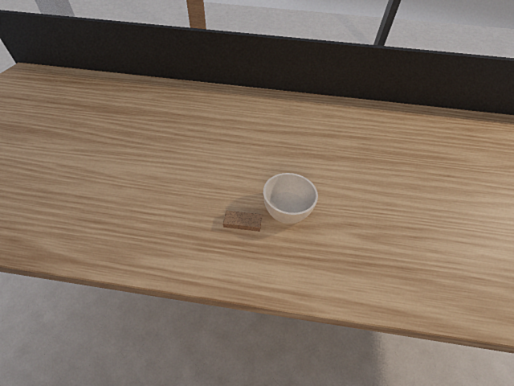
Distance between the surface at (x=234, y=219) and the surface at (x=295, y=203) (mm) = 132
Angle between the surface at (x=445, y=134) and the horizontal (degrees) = 0
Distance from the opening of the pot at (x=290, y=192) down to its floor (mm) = 43
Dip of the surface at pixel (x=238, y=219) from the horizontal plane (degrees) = 0
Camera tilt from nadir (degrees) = 41
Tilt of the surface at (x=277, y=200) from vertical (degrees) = 90
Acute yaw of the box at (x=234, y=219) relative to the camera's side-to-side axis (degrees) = 6
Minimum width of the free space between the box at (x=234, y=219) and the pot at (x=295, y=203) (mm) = 14
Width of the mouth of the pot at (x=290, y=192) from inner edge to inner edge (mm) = 97
